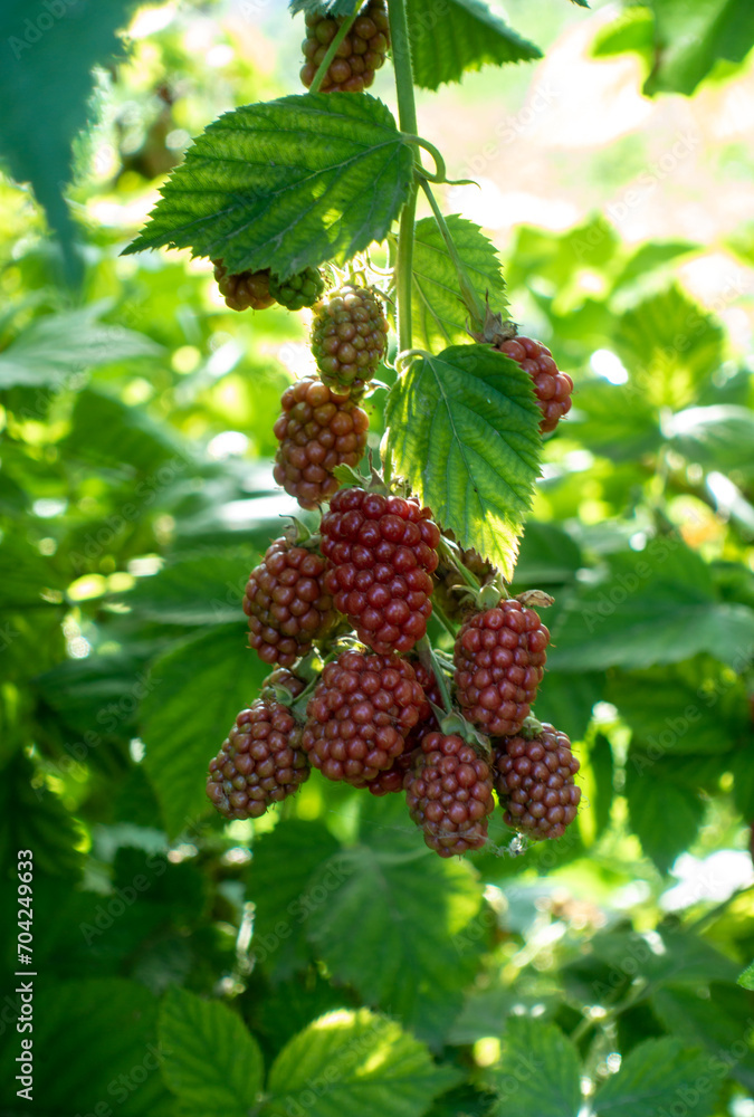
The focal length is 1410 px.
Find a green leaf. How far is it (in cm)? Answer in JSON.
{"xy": [287, 184], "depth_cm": 24.6}
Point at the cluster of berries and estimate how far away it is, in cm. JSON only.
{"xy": [392, 686], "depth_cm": 25.0}
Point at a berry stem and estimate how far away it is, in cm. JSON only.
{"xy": [457, 263], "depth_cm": 25.1}
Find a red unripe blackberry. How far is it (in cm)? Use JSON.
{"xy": [381, 565], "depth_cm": 24.6}
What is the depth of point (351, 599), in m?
0.251
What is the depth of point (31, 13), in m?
0.171
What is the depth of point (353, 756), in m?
0.247
